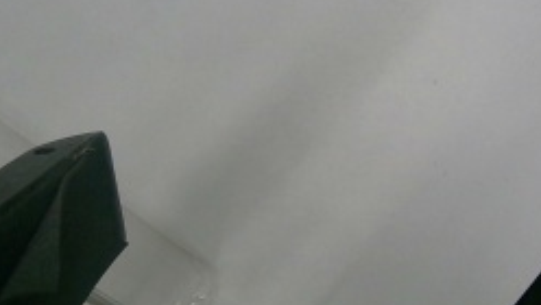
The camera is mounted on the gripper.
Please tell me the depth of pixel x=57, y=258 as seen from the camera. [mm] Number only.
74
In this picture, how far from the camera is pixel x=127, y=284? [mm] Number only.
186
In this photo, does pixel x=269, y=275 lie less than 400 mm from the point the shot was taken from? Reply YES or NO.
YES
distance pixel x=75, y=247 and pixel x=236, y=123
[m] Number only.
0.109
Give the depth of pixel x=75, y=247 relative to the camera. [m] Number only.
0.079
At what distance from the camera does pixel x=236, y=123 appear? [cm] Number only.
18.4
